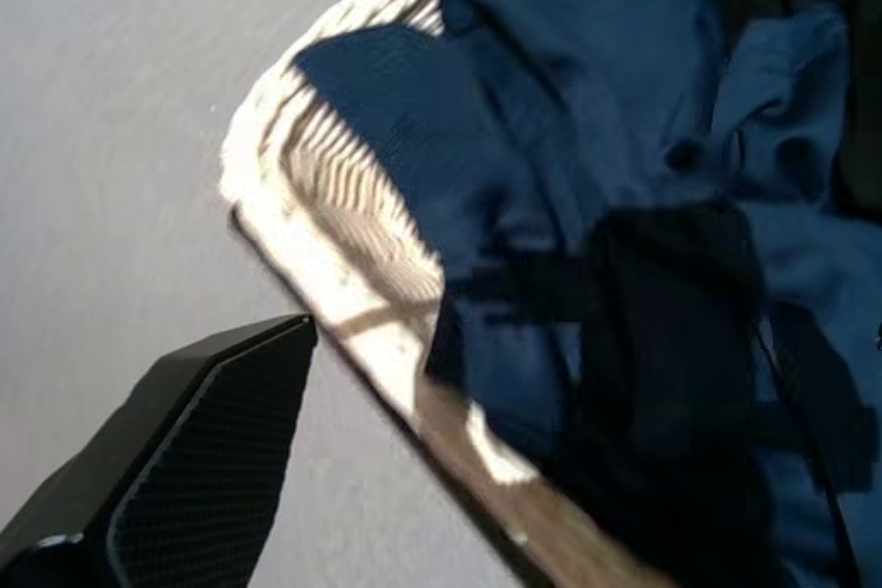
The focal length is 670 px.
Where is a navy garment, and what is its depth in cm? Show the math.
Pixel: (666, 309)
Endpoints: (468, 390), (851, 219)
Span in pixels = √((851 - 468)² + (390 - 219)²) = 419 px
True span ≈ 12.2 cm
Depth = focal length · true span / span in pixels = 670 · 12.2 / 419 = 19.5 cm
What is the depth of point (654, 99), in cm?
20.8
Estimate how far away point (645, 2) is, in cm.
21.1
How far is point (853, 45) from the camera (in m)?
0.20
